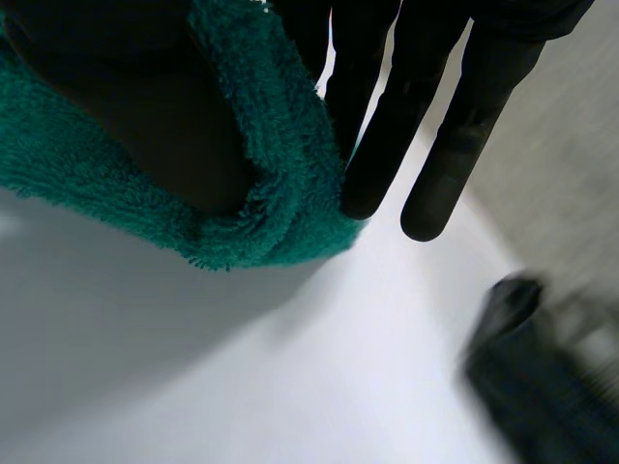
Question: How far is the surface at (x=591, y=64) from me, looking through this camera?
A: 247 mm B: 531 mm
Answer: B: 531 mm

Question: Using depth, how far is the surface at (x=479, y=363) from the surface at (x=591, y=64)?
A: 504 mm B: 125 mm C: 251 mm D: 62 mm
Answer: A: 504 mm

Question: Say whether the surface at (x=479, y=363) is located less than 100 mm from the camera that shot this.
A: No B: Yes
Answer: A: No

Question: I'd like the distance from the camera to the surface at (x=80, y=312).
A: 237 mm B: 463 mm C: 122 mm
Answer: C: 122 mm

Question: Is the surface at (x=25, y=427) at a shallower depth than the surface at (x=377, y=343)?
A: Yes B: No
Answer: A: Yes

